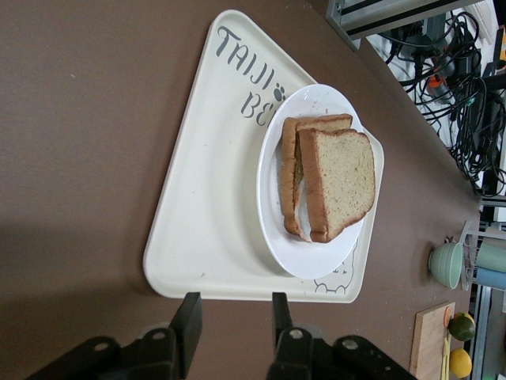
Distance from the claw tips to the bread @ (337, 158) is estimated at 0.225 meters.
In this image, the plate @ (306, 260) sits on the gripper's right.
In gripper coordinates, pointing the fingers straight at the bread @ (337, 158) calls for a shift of 0.101 meters right and 0.085 meters up.
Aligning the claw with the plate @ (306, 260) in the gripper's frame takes 0.071 meters right and 0.036 meters down.
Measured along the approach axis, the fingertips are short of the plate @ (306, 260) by 0.200 meters.
